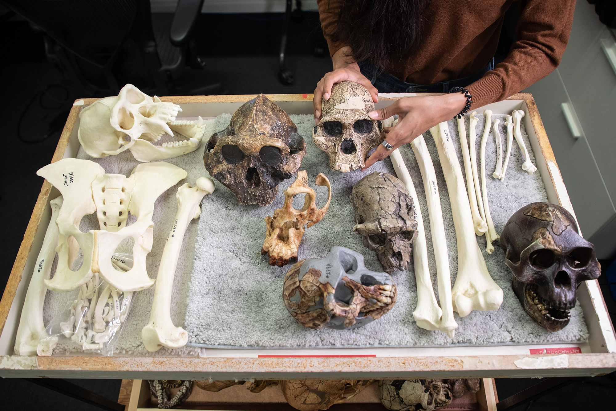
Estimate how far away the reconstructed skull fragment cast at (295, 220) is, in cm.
83.1
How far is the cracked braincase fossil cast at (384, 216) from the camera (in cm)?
80.9
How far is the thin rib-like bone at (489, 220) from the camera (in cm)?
88.7
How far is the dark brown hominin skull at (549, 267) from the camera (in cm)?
76.3
